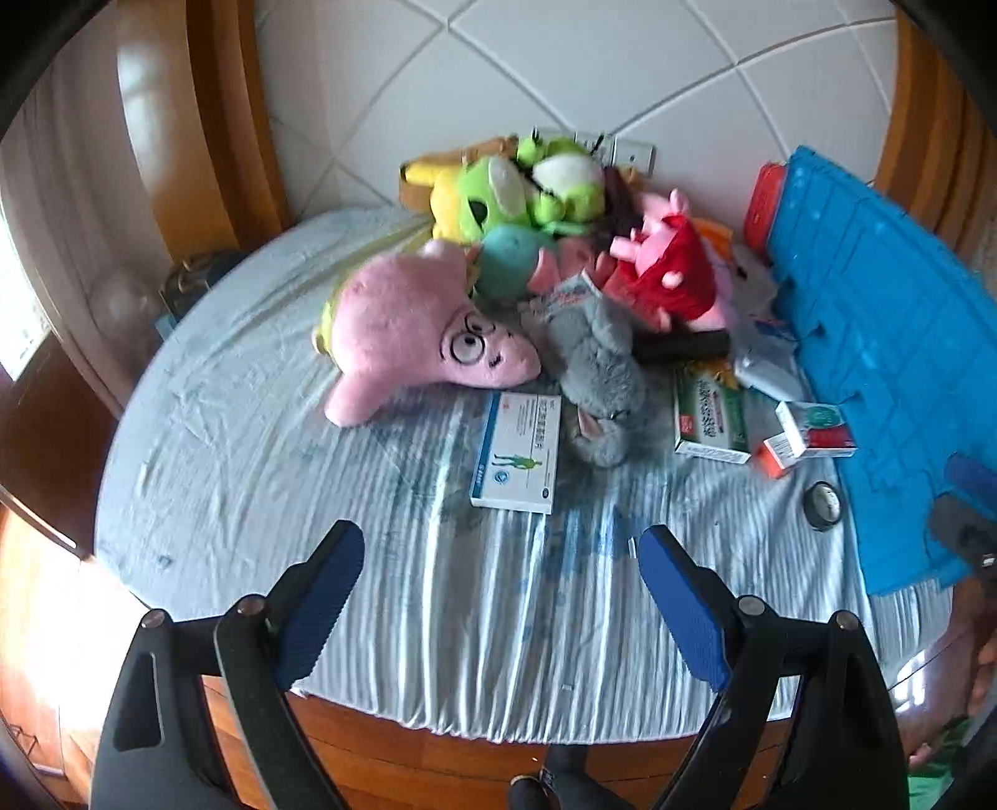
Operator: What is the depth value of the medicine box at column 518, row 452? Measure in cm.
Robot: The medicine box at column 518, row 452 sits about 34.7 centimetres away.
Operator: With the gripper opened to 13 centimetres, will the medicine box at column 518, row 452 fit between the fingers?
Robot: yes
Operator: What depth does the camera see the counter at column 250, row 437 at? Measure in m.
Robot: Roughly 0.379 metres from the viewpoint.
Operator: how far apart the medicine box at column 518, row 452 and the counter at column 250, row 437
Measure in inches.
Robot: Best guess: 12.1 inches.
